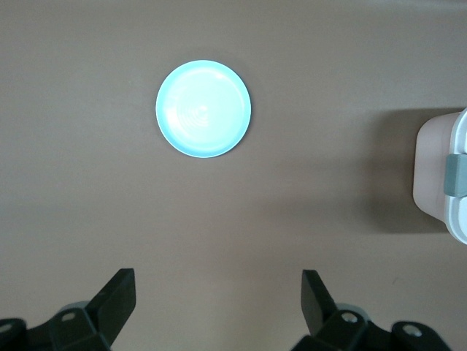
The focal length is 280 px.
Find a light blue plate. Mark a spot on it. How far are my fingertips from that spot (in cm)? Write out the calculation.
Where the fingertips would meet: pixel (218, 285), depth ≈ 16.4 cm
Light blue plate: pixel (203, 104), depth ≈ 56.2 cm
Forward = object depth - fingertip depth = 56.2 - 16.4 = 39.8 cm
Right of the fingertips ≈ -5.4 cm
Down from the fingertips ≈ -21.0 cm
Total distance = √(forward² + right² + down²) = √(39.8² + (-5.4)² + (-21.0)²) = 45.3 cm
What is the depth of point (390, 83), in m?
0.554
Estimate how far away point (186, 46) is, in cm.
55.0
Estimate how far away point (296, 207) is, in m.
0.593
